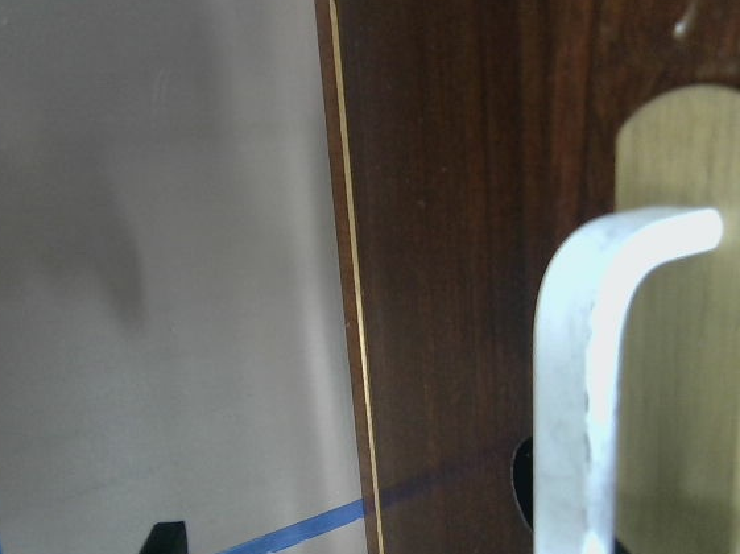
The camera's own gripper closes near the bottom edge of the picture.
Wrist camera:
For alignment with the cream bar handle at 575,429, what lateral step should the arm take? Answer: 1.3 in to the right
